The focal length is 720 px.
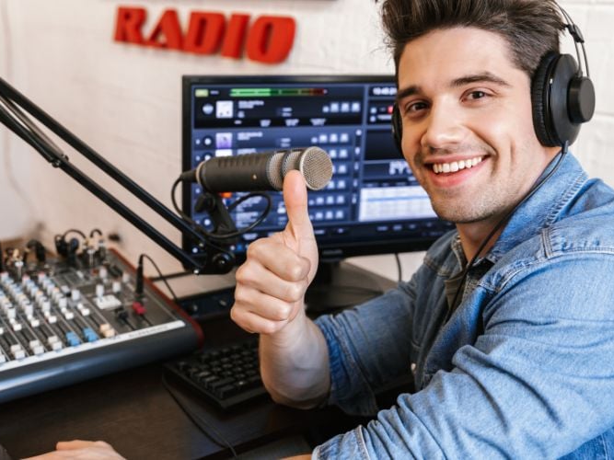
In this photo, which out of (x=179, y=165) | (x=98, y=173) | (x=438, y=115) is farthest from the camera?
(x=98, y=173)

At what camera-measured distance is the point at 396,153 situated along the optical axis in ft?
4.97

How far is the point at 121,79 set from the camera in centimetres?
278

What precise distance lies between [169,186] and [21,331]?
1498 millimetres

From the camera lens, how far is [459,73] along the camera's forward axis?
3.18 ft

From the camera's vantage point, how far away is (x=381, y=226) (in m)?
1.54

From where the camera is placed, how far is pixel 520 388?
744 millimetres

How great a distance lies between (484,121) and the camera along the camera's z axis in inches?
38.6

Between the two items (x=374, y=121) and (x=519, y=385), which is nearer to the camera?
(x=519, y=385)

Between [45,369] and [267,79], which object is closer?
[45,369]

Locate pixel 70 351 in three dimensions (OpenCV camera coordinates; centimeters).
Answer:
(-35, 18, 108)

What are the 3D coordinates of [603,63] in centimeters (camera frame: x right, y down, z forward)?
(56, -32, 137)

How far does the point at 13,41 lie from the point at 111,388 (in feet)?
9.19

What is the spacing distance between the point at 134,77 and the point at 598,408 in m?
2.29

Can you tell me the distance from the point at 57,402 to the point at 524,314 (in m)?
0.67

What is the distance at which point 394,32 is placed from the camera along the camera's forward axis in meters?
1.07

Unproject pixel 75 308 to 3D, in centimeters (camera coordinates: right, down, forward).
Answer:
(-38, 13, 120)

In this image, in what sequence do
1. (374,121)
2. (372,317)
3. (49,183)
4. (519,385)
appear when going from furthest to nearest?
(49,183) → (374,121) → (372,317) → (519,385)

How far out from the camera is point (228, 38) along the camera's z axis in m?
2.17

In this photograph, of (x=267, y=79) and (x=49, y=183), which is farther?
(x=49, y=183)

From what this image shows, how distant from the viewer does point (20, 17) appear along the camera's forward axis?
3.39 meters

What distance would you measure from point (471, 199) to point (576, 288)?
261 mm

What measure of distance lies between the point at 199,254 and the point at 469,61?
67 centimetres
